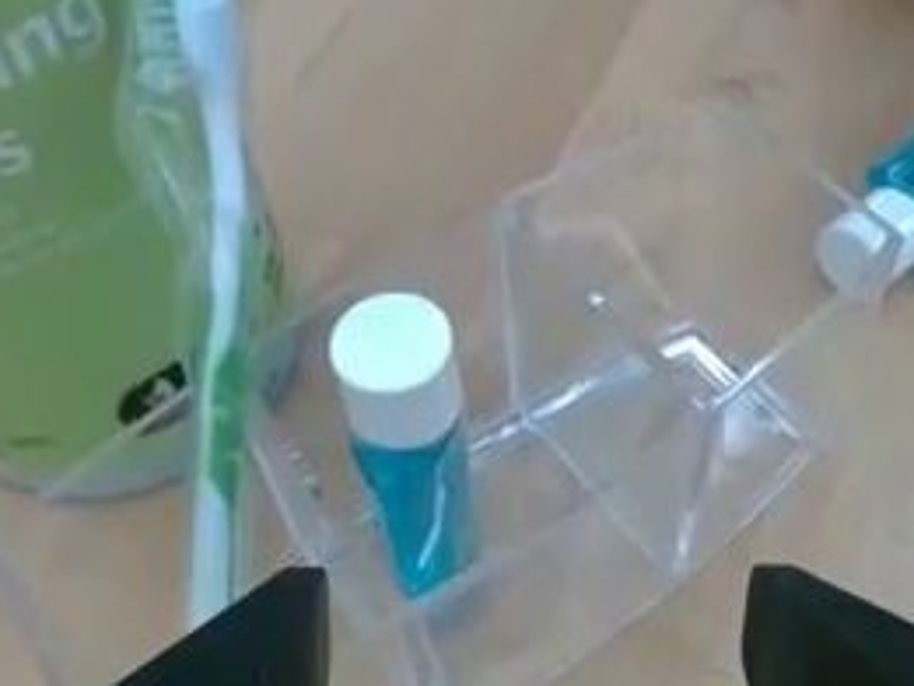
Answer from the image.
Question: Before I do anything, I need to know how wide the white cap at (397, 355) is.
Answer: 21 mm

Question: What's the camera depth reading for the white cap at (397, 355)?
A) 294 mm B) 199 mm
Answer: B

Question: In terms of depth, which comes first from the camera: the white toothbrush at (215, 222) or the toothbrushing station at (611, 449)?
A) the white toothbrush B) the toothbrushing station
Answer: A

